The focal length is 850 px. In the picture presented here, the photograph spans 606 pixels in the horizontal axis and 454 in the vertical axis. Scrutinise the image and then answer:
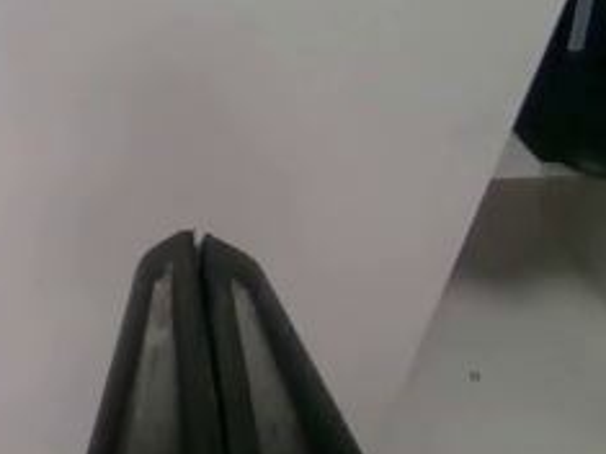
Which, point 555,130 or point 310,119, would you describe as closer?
point 310,119

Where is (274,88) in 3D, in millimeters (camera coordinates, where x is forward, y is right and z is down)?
(304, -12, -48)

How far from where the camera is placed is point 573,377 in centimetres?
60.9

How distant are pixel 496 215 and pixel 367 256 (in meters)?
0.354

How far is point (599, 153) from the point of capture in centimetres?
43.9

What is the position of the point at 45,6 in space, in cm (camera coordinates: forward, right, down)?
(25.8, -8.1, -6.9)

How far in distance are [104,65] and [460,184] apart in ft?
0.511

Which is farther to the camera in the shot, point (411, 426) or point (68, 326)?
point (411, 426)

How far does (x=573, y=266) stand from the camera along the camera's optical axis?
680mm

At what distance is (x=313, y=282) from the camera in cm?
37.6

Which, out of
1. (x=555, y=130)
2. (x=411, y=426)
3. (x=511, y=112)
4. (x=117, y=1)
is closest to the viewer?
(x=117, y=1)

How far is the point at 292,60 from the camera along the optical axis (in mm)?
298

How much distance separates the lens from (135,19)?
0.885 ft

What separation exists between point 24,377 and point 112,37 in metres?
0.174

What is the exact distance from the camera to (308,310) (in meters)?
0.387

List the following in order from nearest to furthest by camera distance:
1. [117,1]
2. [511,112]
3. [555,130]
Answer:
[117,1]
[511,112]
[555,130]

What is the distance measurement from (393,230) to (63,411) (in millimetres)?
175

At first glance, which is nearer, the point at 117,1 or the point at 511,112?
the point at 117,1

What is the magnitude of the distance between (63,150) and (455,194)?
161 millimetres

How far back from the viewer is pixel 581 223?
695 millimetres

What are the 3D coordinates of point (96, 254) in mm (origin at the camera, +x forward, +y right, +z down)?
(329, -83, 10)

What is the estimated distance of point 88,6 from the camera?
262 millimetres

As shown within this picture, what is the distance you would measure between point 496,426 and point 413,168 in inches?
11.15
